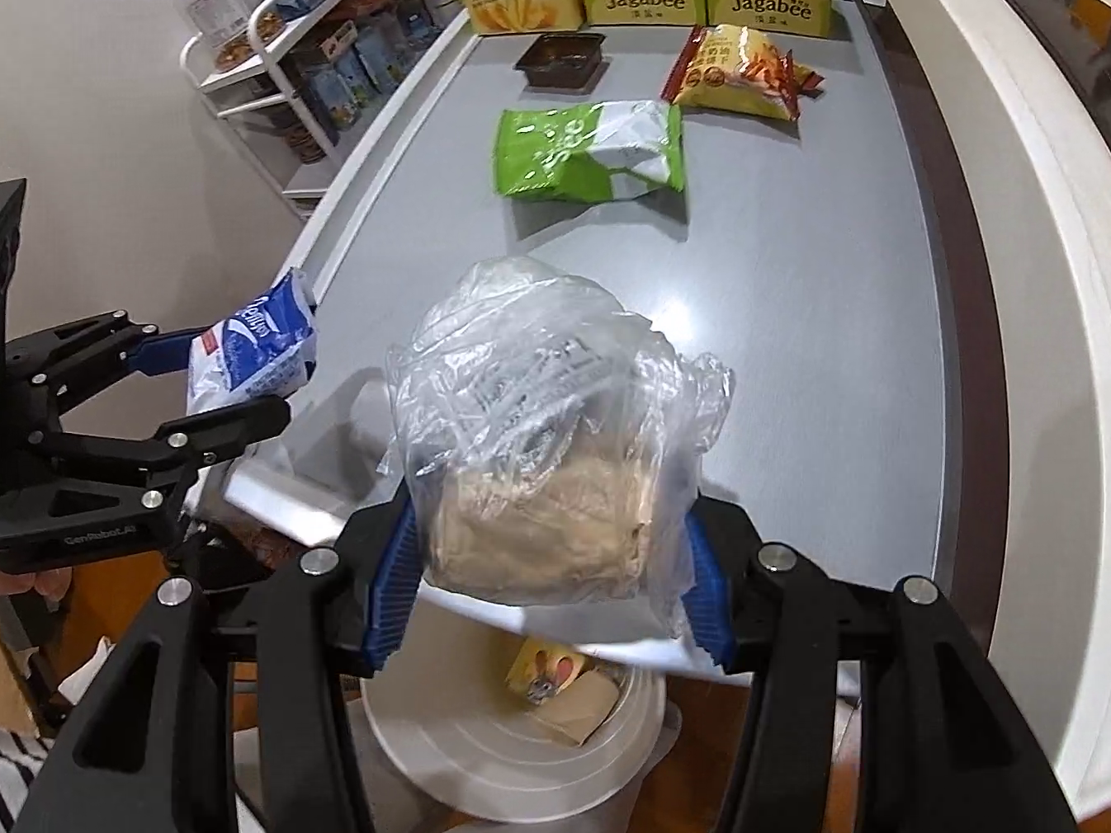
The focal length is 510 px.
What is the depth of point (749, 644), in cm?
6.2
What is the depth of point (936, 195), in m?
0.226
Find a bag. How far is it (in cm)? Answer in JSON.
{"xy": [553, 428], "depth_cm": 10.2}
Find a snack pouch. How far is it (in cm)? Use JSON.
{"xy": [589, 152], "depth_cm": 25.2}
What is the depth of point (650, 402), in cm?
10.7
